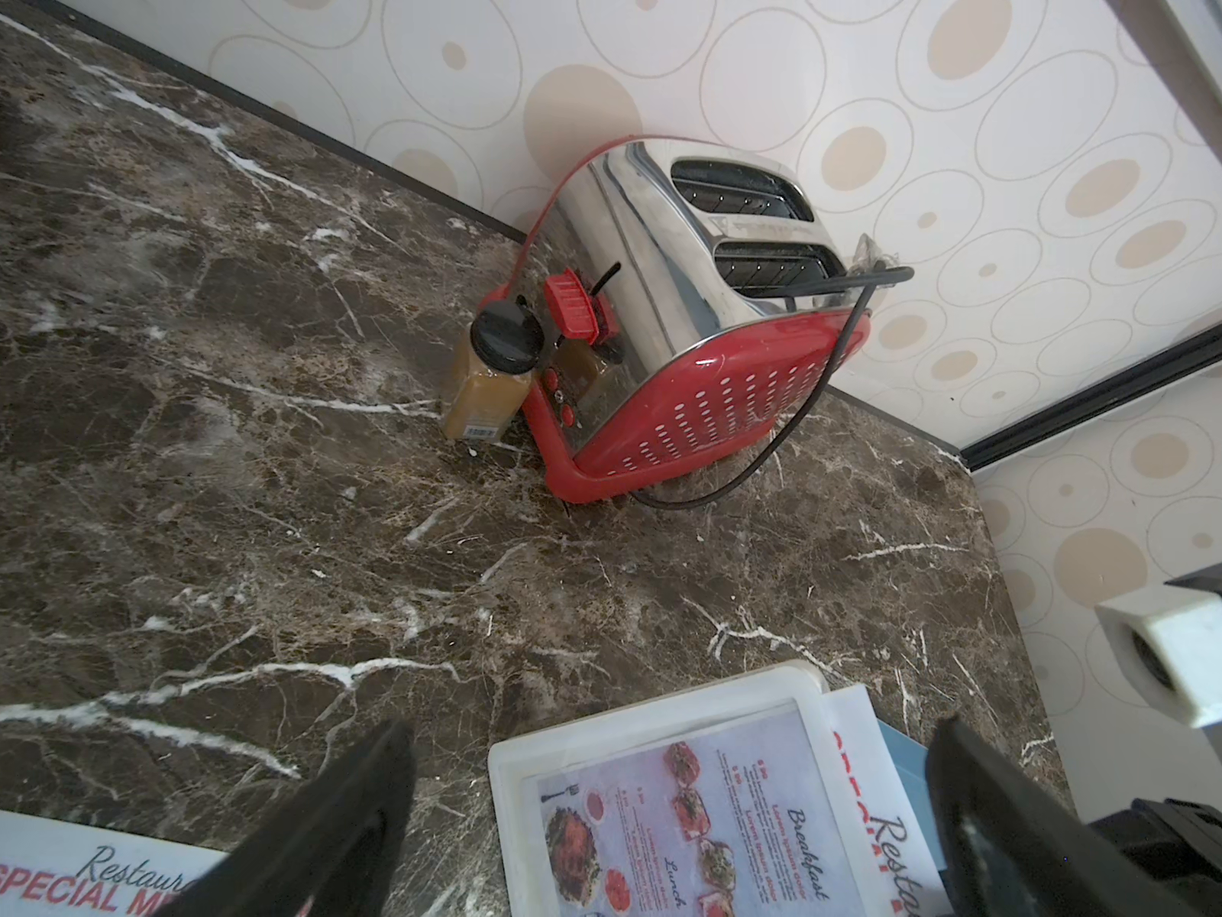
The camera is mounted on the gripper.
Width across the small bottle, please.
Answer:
~4.9 cm
